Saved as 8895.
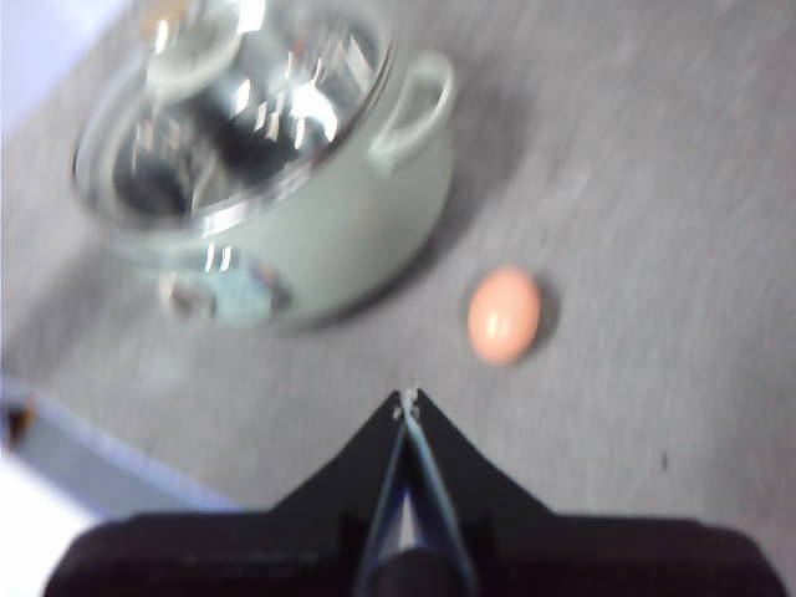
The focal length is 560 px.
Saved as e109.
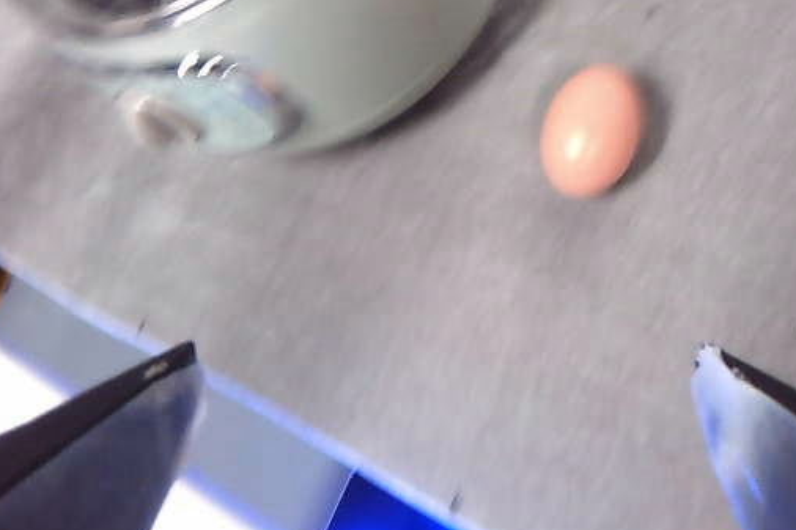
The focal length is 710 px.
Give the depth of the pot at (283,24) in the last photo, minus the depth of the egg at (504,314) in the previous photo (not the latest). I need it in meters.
-0.044 meters

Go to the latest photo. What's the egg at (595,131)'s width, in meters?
0.045 meters

